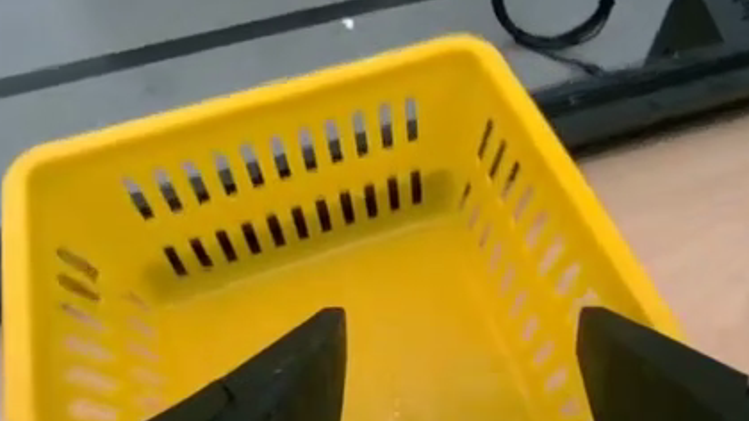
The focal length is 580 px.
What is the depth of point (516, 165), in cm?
13.2
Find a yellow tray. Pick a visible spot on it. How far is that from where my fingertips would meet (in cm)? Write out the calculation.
Where the fingertips would meet: pixel (459, 326), depth ~ 11.0 cm
Yellow tray: pixel (368, 189), depth ~ 16.3 cm
Ahead = object depth - fingertip depth = 16.3 - 11.0 = 5.3 cm
Right of the fingertips ~ -2.1 cm
Down from the fingertips ~ -2.9 cm
Distance = sqrt(ahead**2 + right**2 + down**2) = sqrt(5.3**2 + (-2.1)**2 + (-2.9)**2) = 6.4 cm
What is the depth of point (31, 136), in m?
1.241
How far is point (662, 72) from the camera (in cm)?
18.5
